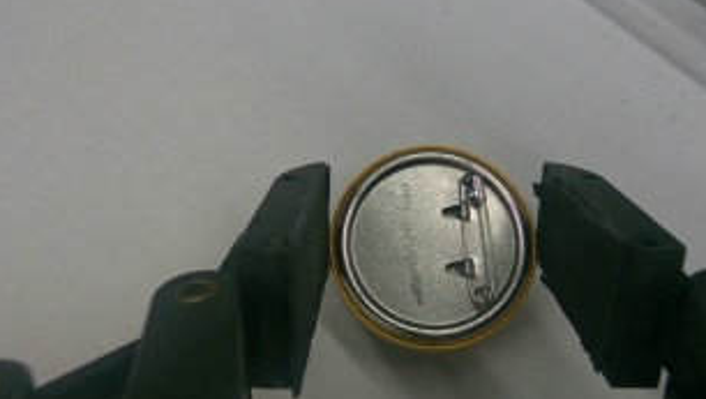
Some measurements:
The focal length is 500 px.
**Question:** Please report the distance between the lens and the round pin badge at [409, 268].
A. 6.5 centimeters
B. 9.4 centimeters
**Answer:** B. 9.4 centimeters

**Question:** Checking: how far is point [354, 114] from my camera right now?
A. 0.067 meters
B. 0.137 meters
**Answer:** B. 0.137 meters

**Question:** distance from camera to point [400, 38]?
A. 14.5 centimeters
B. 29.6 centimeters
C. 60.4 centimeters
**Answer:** A. 14.5 centimeters

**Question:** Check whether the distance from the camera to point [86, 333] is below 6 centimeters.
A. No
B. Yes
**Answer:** A. No

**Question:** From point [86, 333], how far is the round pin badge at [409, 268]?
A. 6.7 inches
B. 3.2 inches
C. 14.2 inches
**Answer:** B. 3.2 inches

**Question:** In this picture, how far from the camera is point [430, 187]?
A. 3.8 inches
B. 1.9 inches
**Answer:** A. 3.8 inches

